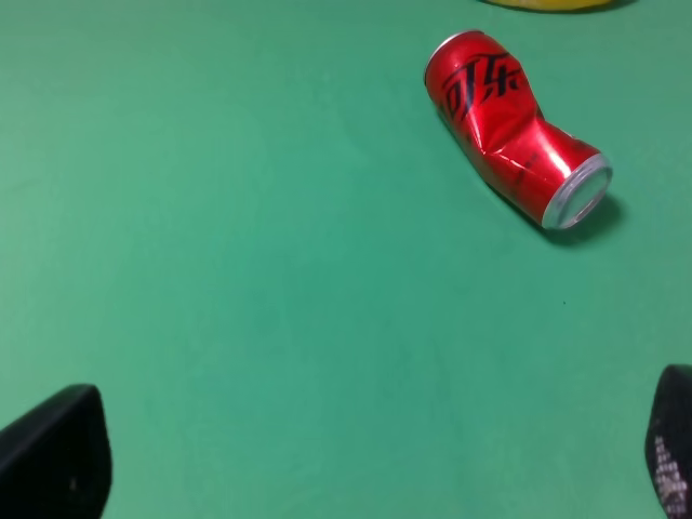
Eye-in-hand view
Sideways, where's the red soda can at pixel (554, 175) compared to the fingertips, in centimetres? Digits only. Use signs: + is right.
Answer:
+11.2
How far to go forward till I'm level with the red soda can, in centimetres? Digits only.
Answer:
26.0
